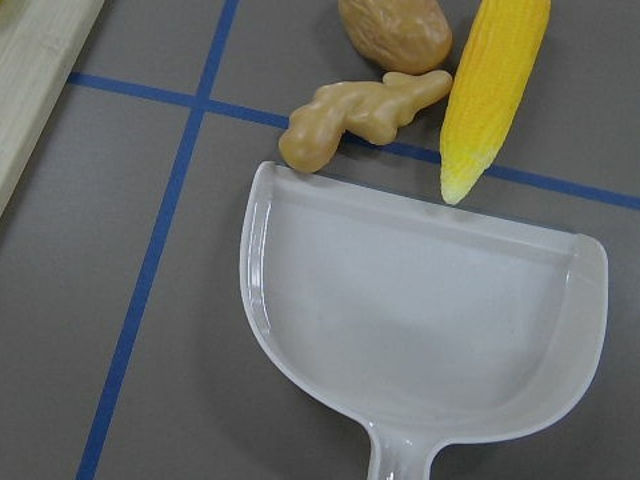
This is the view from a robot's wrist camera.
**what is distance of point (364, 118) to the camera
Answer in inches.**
16.7 in

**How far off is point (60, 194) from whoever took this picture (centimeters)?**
41.2 cm

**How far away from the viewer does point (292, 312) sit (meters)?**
0.400 m

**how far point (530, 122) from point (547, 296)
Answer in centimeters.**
13.4 cm

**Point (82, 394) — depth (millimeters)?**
371 mm

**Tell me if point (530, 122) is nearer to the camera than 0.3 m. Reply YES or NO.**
NO

